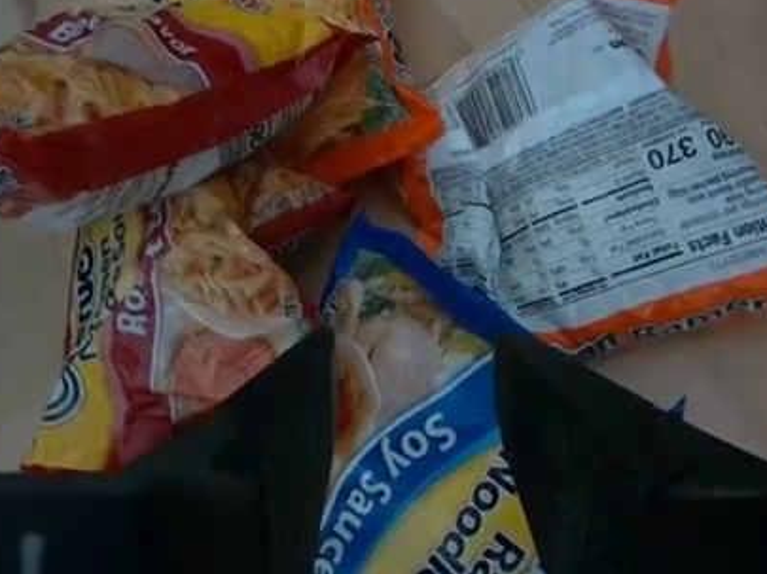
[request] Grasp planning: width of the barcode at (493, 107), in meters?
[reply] 0.023 meters
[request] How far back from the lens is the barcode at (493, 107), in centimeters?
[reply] 19.4 centimeters
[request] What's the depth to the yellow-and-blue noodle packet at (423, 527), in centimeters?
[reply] 15.0 centimeters
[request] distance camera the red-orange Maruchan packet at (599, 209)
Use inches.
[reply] 6.8 inches
